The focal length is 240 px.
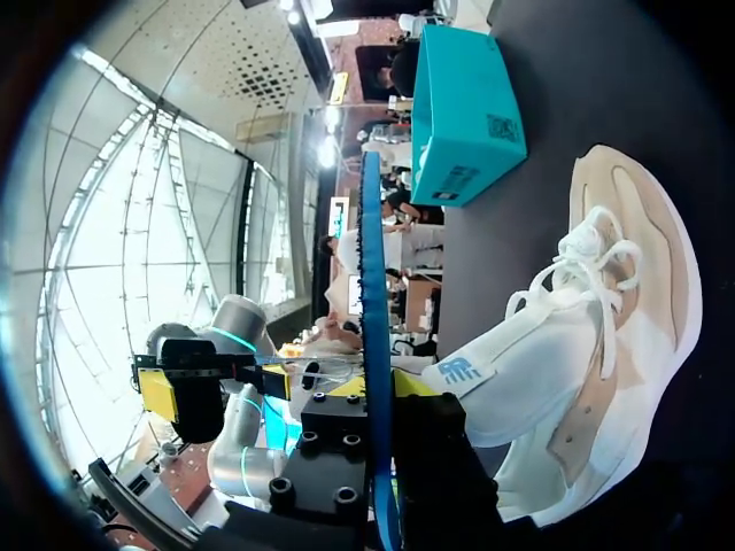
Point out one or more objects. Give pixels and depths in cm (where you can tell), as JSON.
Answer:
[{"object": "insole", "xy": [373, 287]}, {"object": "shoe", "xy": [574, 379], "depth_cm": 7.3}]

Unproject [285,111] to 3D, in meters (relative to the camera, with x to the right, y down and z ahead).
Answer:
(-2.631, -4.530, 4.845)

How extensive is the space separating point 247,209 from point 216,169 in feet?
4.746

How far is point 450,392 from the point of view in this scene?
90mm

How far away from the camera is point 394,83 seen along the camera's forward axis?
144.3 centimetres

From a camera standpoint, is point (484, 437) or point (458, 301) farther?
point (458, 301)

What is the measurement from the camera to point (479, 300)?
0.480 meters

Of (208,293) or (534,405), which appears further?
(208,293)

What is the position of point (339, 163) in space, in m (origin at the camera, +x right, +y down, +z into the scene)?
(-1.354, -3.570, 6.554)

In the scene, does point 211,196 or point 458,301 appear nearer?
point 458,301

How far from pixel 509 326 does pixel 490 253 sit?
1.151 feet

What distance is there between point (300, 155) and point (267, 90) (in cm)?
219.7

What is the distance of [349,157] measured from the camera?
6.288 metres

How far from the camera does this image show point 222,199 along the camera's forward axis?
4727 mm

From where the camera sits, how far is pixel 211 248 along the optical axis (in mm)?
4637

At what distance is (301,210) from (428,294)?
5.232 m

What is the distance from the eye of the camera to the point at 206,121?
11.203 ft

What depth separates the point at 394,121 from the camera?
5.012m
